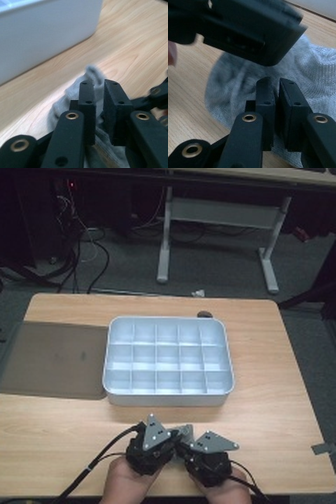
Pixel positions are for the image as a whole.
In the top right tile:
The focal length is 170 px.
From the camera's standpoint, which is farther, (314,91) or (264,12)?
(314,91)

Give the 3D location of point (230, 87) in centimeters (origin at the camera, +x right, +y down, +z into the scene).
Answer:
(-1.3, 0.2, 10.5)

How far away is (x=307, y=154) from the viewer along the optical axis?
0.068 metres

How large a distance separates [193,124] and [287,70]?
0.074 m

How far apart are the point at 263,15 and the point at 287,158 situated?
6.8 centimetres

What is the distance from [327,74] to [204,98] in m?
0.088

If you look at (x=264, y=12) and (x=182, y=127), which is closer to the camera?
(x=264, y=12)

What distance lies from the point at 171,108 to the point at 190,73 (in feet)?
0.107

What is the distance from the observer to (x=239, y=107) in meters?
0.097

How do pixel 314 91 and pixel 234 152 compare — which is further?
pixel 314 91

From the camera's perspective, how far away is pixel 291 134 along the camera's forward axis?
0.236 ft

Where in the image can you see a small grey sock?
(328,70)

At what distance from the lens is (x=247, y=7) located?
6.9 cm

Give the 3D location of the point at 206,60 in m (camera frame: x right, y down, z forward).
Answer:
(-0.040, -0.020, 0.149)

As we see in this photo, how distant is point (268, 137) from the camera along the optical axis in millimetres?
74

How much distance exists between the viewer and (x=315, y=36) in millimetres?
152

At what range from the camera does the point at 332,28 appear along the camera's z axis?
0.512ft

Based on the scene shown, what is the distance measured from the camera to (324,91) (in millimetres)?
100
